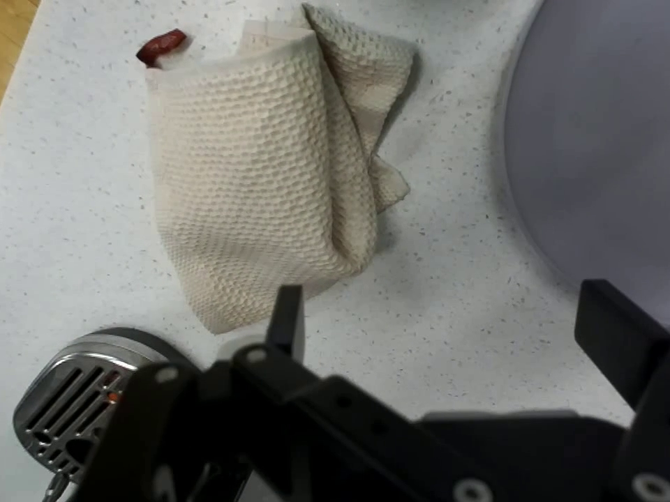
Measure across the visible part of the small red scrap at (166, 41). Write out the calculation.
Physical span ~ 2.8 cm
Opposite edges: (143, 63), (179, 30)
Span in pixels = sqrt((179 - 143)**2 + (63 - 30)**2) = 49 px
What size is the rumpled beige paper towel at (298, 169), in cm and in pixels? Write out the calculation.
Physical span ~ 14.2 cm
Opposite edges: (241, 31), (344, 278)
Span in pixels = sqrt((344 - 241)**2 + (278 - 31)**2) = 268 px
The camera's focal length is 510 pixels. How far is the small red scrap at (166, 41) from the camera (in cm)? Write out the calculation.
Distance = focal length * physical span / span in pixels = 510 * 2.8 / 49 = 29.1 cm
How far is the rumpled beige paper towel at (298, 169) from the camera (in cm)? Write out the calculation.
Distance = focal length * physical span / span in pixels = 510 * 14.2 / 268 = 27.0 cm
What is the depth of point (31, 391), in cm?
41.4
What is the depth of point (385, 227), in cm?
33.4
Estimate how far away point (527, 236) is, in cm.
30.0
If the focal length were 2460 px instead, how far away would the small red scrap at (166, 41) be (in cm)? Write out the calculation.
Distance = focal length * physical span / span in pixels = 2460 * 2.8 / 49 = 140.6 cm
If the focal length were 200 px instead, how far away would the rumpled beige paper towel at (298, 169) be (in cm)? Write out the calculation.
Distance = focal length * physical span / span in pixels = 200 * 14.2 / 268 = 10.6 cm
